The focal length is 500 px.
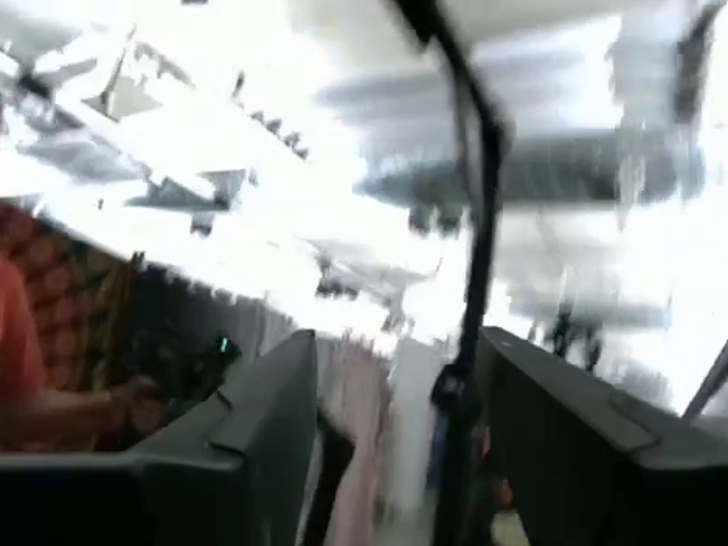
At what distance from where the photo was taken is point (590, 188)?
10.302 ft

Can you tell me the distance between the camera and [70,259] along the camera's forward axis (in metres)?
2.01

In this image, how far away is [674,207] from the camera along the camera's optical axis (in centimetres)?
307.2

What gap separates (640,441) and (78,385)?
238.4 cm

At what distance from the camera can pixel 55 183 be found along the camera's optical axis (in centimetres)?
431.6

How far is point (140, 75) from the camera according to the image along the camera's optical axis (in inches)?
123.82

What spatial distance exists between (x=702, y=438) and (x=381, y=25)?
2.88 meters

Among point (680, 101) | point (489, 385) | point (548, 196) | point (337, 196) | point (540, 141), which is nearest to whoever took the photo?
point (489, 385)

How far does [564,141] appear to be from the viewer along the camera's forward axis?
2.80m

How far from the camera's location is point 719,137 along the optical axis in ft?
8.16

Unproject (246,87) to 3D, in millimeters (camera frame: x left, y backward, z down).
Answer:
(763, -3201, -1197)

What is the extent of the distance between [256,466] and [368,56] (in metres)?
3.02

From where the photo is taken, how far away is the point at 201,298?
107.34 inches

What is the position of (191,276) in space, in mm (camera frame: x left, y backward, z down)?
(925, -2660, 20)

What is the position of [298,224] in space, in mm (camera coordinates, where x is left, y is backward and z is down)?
(594, -4542, -444)

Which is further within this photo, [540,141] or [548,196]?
[548,196]

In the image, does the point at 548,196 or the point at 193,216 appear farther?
the point at 193,216

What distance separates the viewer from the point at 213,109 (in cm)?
334.2

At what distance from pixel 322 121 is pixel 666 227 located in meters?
2.31

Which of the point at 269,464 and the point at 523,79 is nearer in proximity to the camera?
the point at 269,464

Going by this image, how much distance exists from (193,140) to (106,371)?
2095mm

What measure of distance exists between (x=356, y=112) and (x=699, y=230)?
2257mm

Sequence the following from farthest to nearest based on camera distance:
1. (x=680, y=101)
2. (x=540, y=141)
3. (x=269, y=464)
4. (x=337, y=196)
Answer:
1. (x=337, y=196)
2. (x=540, y=141)
3. (x=680, y=101)
4. (x=269, y=464)
